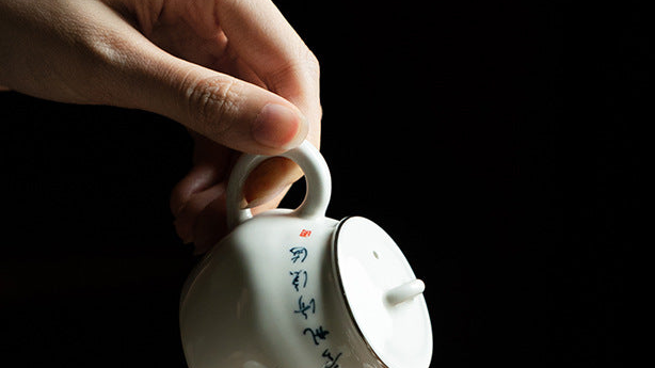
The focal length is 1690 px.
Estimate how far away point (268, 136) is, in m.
0.500
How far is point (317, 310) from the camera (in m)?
0.485
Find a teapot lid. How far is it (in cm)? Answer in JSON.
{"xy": [383, 297], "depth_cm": 49.8}
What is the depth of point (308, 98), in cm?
56.7
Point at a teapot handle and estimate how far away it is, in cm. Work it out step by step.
Position in the image: (312, 180)
Opposite edges: (225, 194), (331, 175)
Apparent size = √((331 - 225)² + (194 - 175)²) = 108 px
Actual size ≈ 3.2 cm
Distance from the camera = focal length · actual size / apparent size = 1690 · 3.2 / 108 = 50.1 cm
